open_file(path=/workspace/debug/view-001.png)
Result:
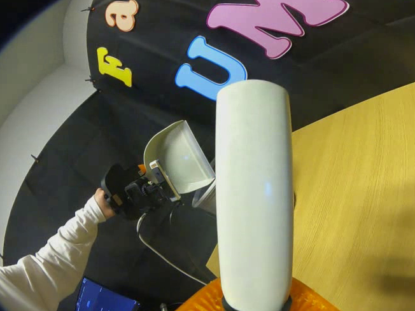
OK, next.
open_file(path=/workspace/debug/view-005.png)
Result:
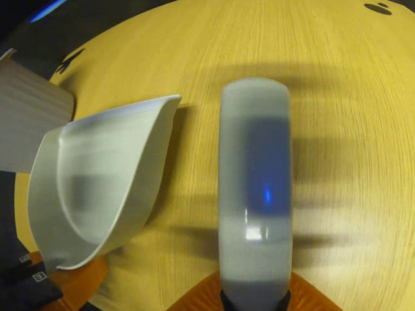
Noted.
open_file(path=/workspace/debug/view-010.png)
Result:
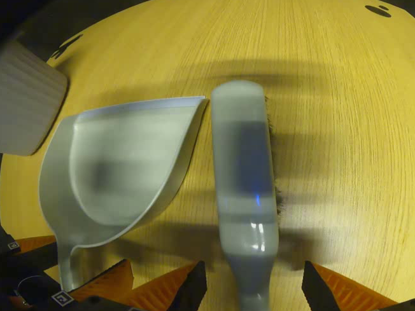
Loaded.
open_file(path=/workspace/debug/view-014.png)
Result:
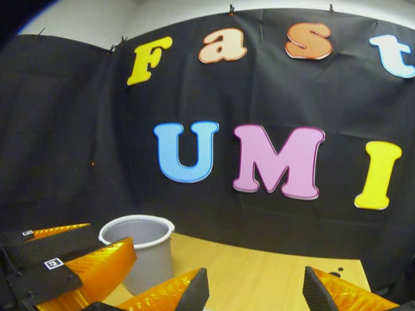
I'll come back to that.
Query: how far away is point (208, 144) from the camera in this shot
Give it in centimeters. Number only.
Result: 76
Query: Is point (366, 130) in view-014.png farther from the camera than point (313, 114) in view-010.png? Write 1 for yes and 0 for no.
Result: 1
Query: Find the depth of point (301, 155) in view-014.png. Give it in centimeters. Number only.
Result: 60
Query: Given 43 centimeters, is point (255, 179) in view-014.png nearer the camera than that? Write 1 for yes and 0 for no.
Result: 0
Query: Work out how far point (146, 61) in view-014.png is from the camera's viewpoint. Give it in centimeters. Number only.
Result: 89
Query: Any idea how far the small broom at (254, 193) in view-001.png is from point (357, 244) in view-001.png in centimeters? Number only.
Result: 39
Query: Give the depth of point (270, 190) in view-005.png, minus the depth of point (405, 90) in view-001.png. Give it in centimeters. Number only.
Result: -27
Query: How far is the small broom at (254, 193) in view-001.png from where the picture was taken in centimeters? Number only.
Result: 9
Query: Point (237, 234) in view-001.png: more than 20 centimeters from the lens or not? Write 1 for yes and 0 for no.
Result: 0
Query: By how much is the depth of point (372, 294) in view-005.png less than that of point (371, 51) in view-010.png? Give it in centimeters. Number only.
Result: 6
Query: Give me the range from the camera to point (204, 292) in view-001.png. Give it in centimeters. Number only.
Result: 9
